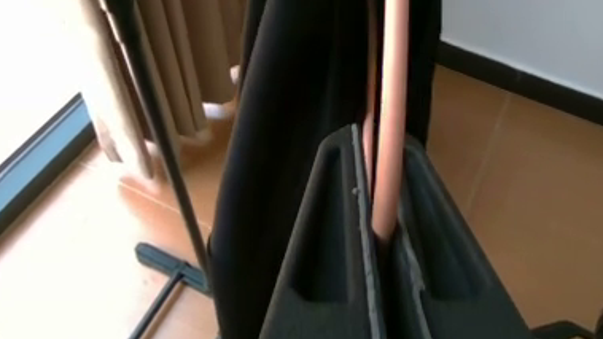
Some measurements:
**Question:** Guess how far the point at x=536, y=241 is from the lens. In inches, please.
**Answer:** Somewhere near 50.1 inches.

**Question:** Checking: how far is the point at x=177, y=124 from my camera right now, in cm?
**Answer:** Its depth is about 137.0 centimetres.

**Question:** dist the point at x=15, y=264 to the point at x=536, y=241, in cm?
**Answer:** roughly 127.6 centimetres

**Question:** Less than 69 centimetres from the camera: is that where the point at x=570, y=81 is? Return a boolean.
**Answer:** false

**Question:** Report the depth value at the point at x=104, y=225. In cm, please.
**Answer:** That's 131.9 centimetres.

